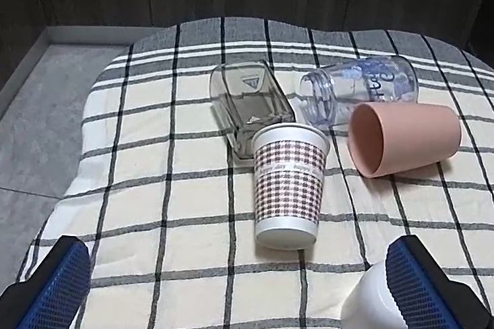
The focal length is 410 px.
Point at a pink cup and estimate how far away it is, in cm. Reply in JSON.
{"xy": [390, 137], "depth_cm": 36.6}
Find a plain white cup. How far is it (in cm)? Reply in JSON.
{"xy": [371, 323], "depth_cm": 26.0}
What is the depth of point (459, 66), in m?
0.551
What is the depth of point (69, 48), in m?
1.365
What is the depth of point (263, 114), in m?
0.391
